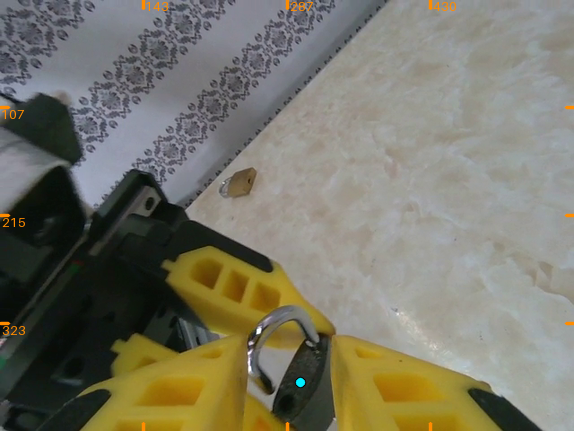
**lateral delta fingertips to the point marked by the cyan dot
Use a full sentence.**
Compared with the fingertips, the point marked by the cyan dot sits off to the side by 4 millimetres to the right.

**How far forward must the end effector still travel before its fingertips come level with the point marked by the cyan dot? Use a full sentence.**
Along the gripper's pointing direction, the point marked by the cyan dot lies ahead of the fingertips by 16 millimetres.

